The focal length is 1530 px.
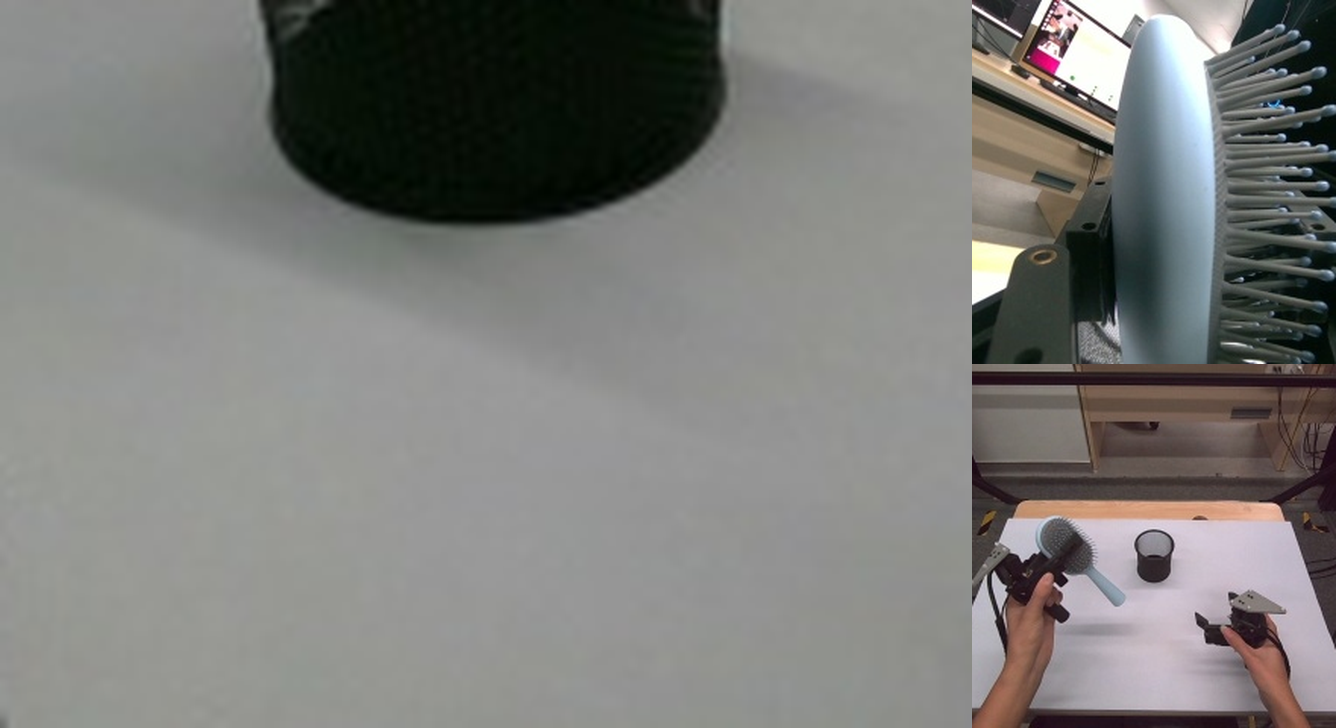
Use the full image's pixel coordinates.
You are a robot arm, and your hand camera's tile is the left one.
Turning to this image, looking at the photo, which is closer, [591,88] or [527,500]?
[527,500]

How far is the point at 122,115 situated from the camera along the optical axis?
0.290 meters

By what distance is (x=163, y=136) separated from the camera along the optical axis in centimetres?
28.4

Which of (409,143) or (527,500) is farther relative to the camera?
(409,143)

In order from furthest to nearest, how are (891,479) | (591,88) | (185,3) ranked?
(185,3), (591,88), (891,479)

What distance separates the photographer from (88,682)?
0.623 ft

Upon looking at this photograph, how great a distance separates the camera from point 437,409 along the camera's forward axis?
0.224 m

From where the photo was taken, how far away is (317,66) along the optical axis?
0.830 feet

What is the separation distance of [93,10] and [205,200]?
3.05 inches

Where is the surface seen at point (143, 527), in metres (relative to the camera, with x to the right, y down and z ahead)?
(-0.047, 0.023, 0.209)

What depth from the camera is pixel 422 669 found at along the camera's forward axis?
0.616 ft

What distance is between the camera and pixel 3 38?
1.038 ft

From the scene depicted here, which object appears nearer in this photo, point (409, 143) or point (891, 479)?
point (891, 479)

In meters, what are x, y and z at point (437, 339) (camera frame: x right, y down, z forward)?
(-0.007, -0.003, 0.236)

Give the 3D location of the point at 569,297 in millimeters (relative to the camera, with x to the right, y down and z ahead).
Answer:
(14, -10, 241)

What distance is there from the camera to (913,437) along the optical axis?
212 mm

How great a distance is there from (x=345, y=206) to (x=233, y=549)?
0.079 meters

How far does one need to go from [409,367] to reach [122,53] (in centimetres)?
11.7

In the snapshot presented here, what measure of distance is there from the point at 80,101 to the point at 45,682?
0.459ft

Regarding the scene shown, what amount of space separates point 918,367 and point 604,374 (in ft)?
0.153

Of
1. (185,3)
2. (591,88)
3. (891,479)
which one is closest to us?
(891,479)

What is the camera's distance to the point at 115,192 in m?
0.271

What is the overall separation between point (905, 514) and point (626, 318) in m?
0.056
